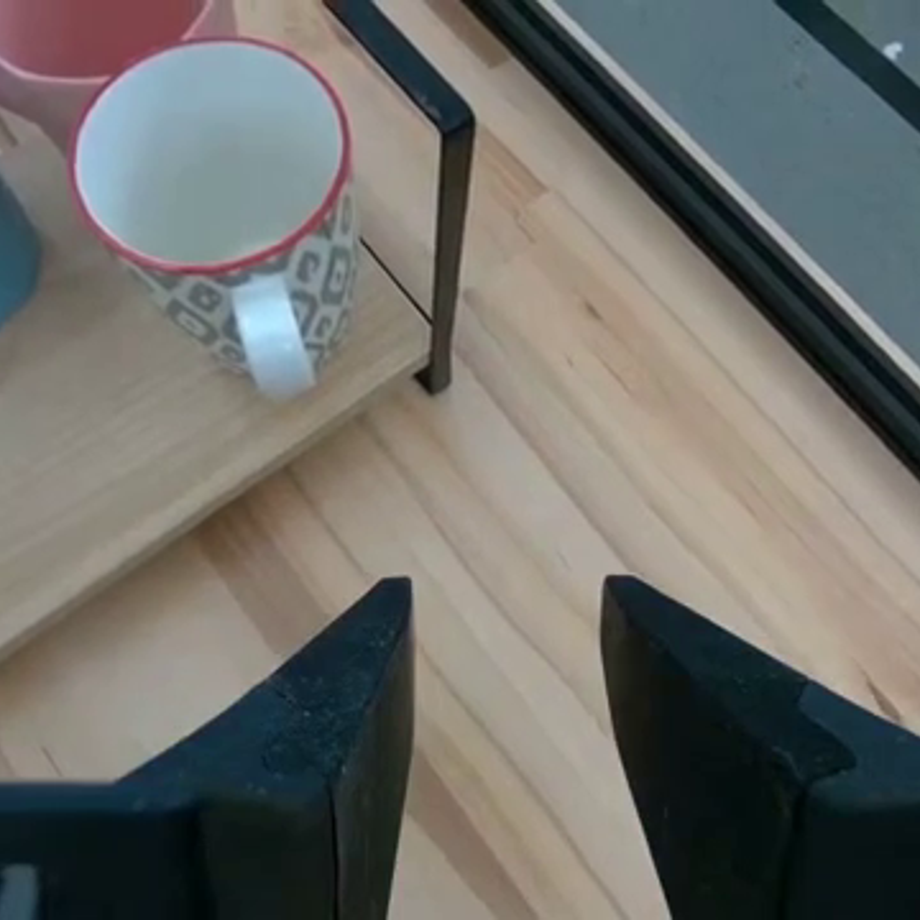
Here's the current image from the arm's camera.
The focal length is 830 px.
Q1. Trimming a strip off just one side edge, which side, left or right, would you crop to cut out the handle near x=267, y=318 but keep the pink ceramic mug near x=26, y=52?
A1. right

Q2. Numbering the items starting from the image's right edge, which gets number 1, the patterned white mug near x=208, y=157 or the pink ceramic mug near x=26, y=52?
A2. the patterned white mug

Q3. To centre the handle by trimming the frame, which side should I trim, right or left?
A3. right

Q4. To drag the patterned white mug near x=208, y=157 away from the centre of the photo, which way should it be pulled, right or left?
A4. left

